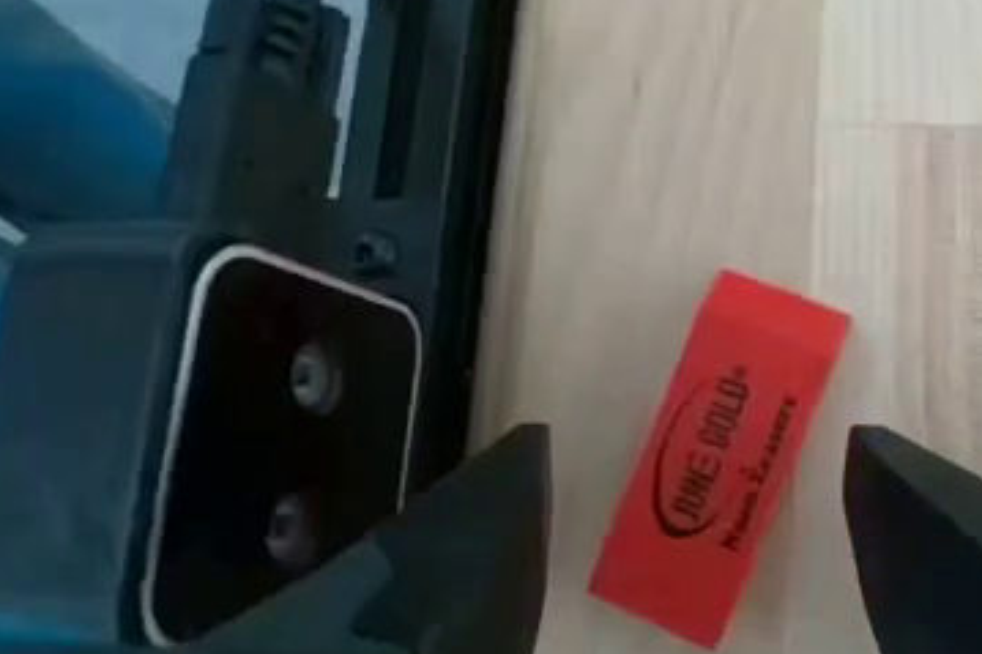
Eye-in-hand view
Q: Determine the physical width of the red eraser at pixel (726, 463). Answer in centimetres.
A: 2.0 cm
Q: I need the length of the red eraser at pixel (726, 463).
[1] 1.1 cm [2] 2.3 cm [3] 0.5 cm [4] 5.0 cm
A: 4
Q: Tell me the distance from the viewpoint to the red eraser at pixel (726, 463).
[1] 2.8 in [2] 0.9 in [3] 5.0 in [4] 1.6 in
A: 3
